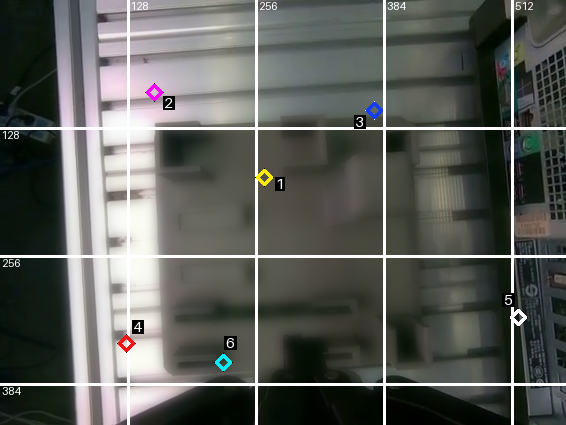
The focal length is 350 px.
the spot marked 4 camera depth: 29.7 cm
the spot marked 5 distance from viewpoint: 28.3 cm
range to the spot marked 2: 30.5 cm
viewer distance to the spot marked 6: 29.0 cm
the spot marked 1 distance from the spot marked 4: 18.4 cm
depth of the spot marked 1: 29.4 cm
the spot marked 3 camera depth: 30.5 cm
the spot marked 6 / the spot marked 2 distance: 23.9 cm
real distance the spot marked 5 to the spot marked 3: 20.9 cm
